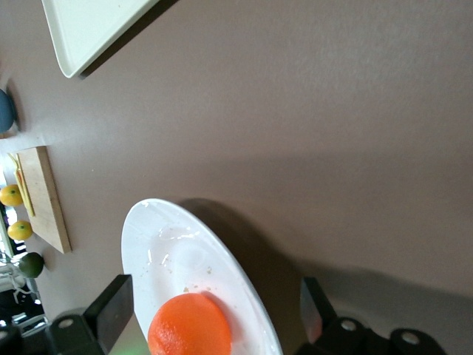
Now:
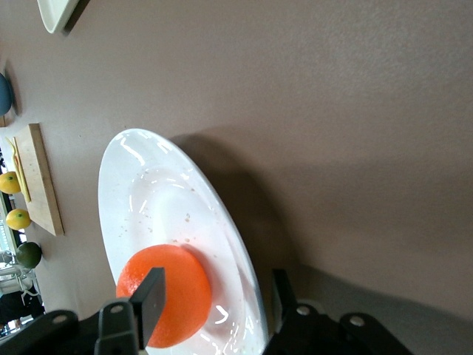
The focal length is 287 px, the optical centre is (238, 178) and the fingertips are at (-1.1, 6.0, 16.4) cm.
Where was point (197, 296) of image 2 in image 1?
[221, 344]
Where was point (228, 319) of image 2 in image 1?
out of view
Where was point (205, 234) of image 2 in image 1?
[226, 286]
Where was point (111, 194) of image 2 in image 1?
[134, 242]
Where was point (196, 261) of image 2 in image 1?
[216, 308]
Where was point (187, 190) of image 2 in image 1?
[208, 248]
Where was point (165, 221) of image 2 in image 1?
[186, 268]
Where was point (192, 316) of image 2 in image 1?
out of view
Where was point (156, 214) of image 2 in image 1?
[177, 261]
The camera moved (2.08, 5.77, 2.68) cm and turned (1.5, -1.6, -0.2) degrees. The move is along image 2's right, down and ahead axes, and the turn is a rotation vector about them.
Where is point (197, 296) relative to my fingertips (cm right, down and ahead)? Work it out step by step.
Match in image 1: (221, 344)
Lens distortion: small
With the camera's turn undone = (221, 344) rotated by (-1.5, 1.6, 0.2) degrees = (228, 354)
Disparity in y = 354 − 296 = 58 px
Pixels from centre = 354 − 178 = 176 px
Depth = (focal length × move down − pixels from centre × move ahead) ÷ disparity = (287 × 5.77 − 176 × 2.68) ÷ 58 = (1655.99 − 471.68) ÷ 58 = 1184.31 ÷ 58 = 20.4 cm
Right of the camera = (x − centre x) × depth ÷ focal length = (197 − 238) × 20.4 ÷ 287 = -2.9 cm
Down from the camera = (y − centre y) × depth ÷ focal length = (296 − 178) × 20.4 ÷ 287 = 8.4 cm
From the fingertips = (right, down, depth) − fingertips = (-2.9, 8.4, 20.4) − (-1.1, 6.0, 16.4) = (-1.8, 2.4, 4.0) cm
If I closed now, would that point be between the fingertips? no
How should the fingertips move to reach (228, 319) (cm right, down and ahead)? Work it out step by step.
Match in image 1: out of view, so can't triangulate
Estimated depth ≈ 21.3 cm
Right of the camera = (x − centre x) × depth ÷ focal length = (228 − 238) × 21.3 ÷ 287 = -0.7 cm
Down from the camera = (y − centre y) × depth ÷ focal length = (319 − 178) × 21.3 ÷ 287 = 10.5 cm
From the fingertips = (right, down, depth) − fingertips = (-0.7, 10.5, 21.3) − (-1.1, 6.0, 16.4) = (0.4, 4.5, 4.9) cm
If I closed now, would that point be between the fingertips? no
